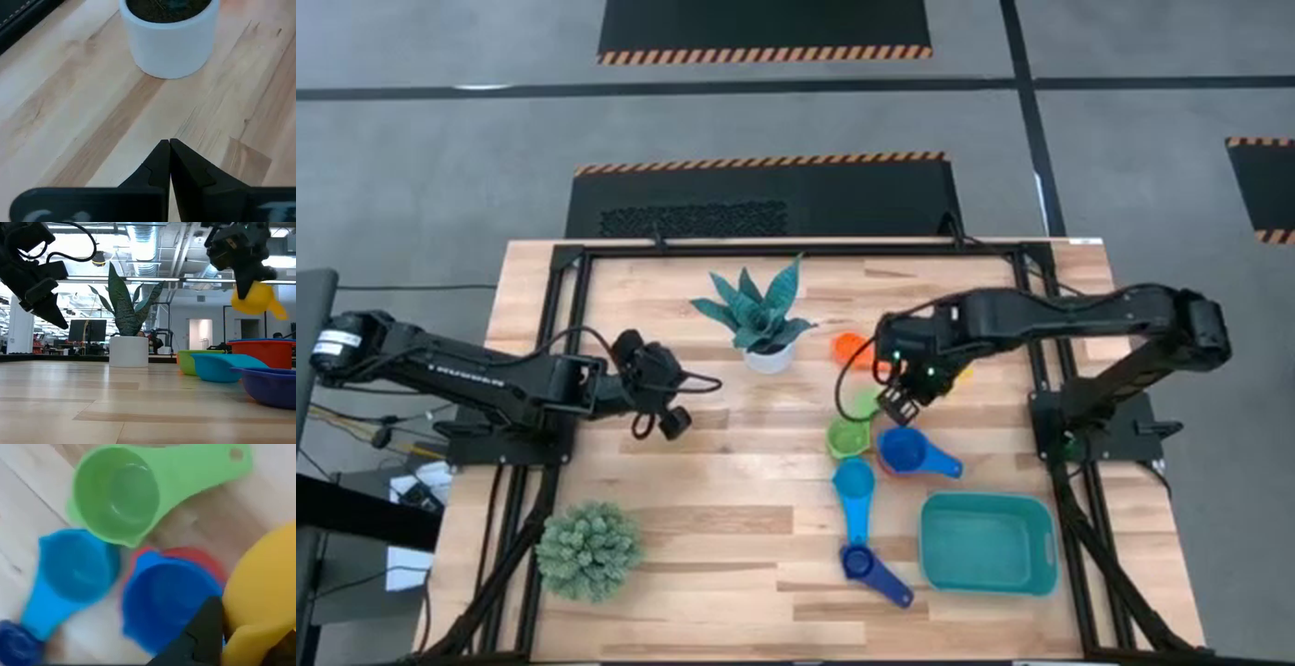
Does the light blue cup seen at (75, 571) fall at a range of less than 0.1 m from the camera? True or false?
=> False.
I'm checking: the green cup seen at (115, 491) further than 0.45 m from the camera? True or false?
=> False.
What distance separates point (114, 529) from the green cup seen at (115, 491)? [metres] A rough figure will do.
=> 0.04 m.
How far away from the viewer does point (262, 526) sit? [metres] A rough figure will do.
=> 0.22 m.
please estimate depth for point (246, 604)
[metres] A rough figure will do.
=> 0.08 m.
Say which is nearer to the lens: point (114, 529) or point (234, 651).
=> Point (234, 651).
